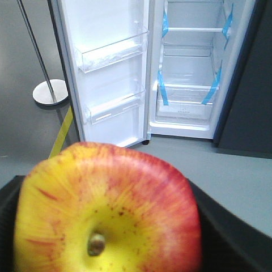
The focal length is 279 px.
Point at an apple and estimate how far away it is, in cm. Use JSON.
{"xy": [107, 203], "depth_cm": 8.9}
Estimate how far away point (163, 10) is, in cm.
122.3
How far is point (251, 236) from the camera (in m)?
0.07
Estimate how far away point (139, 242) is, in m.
0.09
